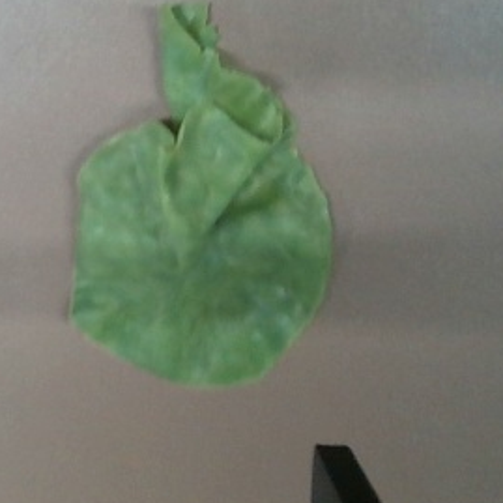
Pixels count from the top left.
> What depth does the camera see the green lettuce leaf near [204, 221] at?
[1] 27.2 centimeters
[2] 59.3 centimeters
[1]
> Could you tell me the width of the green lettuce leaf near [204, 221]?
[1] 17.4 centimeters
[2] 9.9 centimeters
[2]
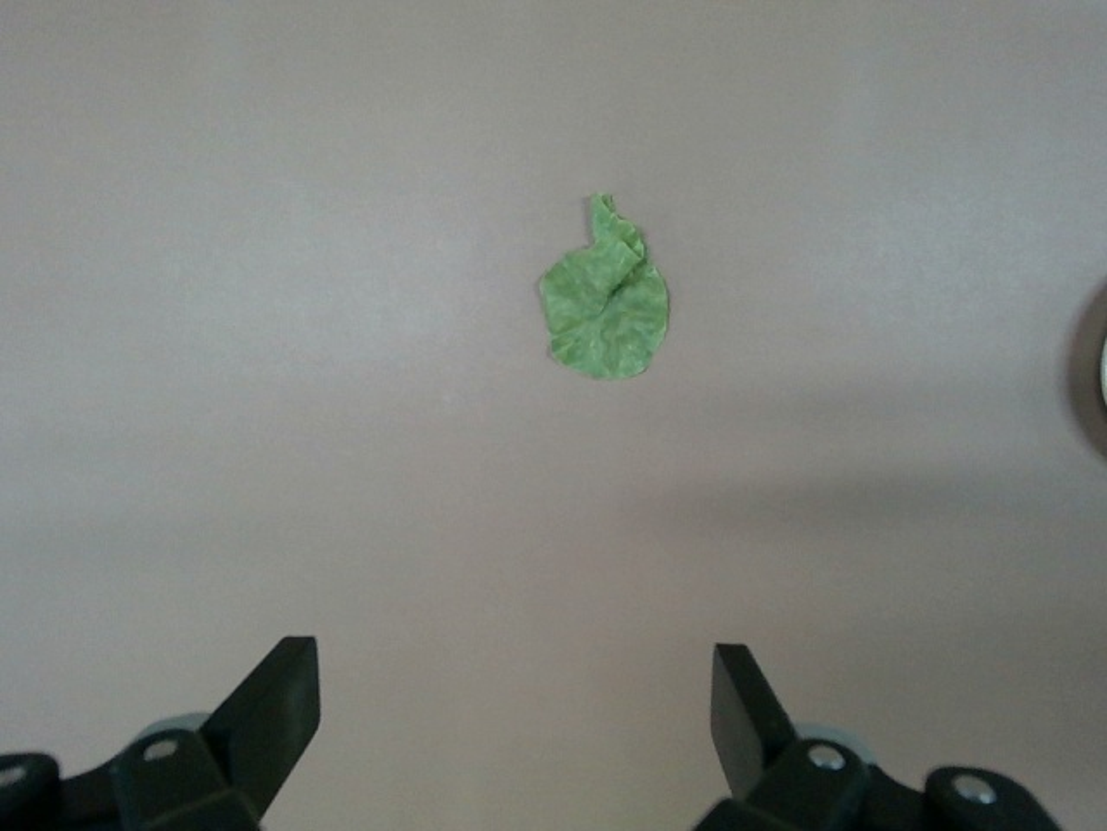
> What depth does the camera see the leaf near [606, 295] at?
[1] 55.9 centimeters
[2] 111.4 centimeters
[1]
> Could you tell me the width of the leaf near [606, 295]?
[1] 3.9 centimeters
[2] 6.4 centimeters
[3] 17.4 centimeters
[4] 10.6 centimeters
[4]
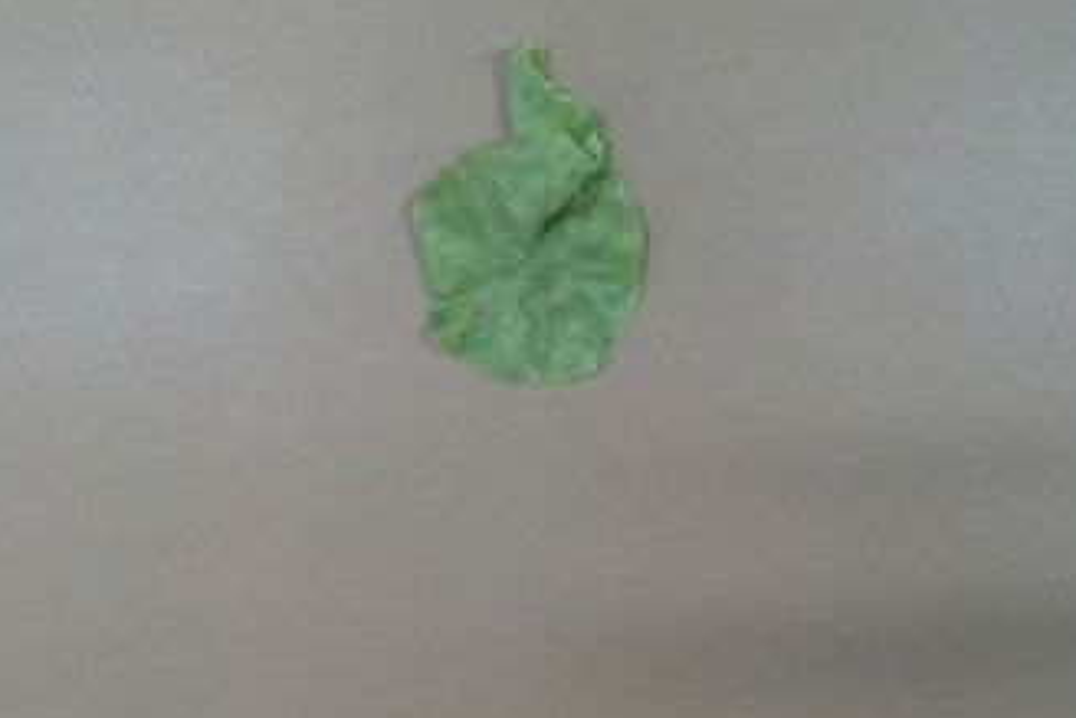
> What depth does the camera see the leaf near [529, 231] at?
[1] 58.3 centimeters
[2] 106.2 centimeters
[1]
